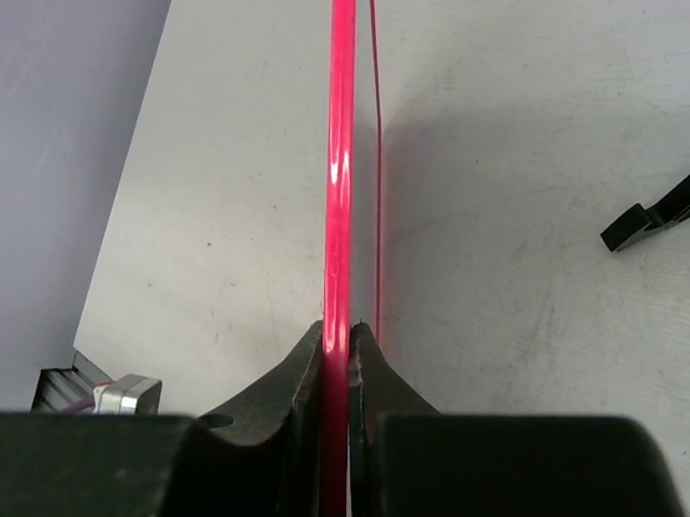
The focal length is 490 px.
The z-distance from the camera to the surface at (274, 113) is 525 millimetres.
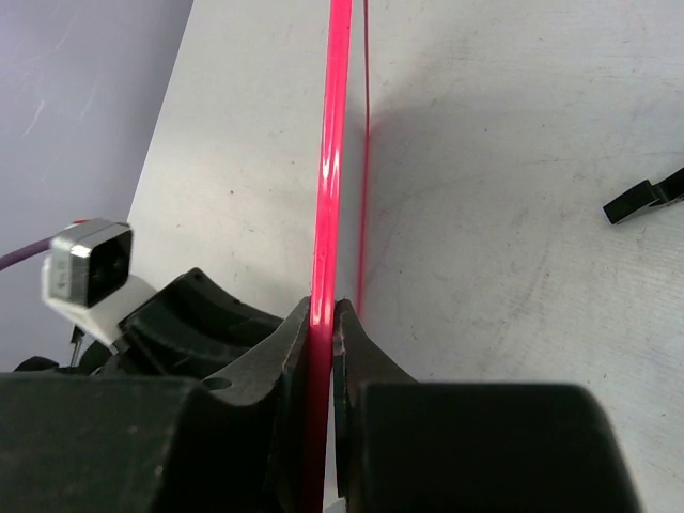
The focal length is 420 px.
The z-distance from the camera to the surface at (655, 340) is 252 millimetres.
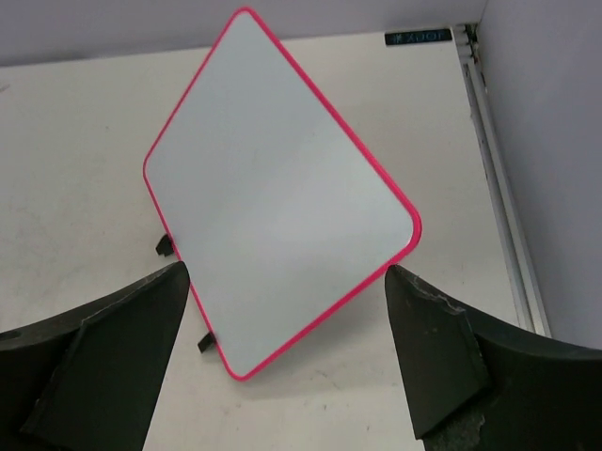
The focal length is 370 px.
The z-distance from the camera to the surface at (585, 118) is 380 millimetres.
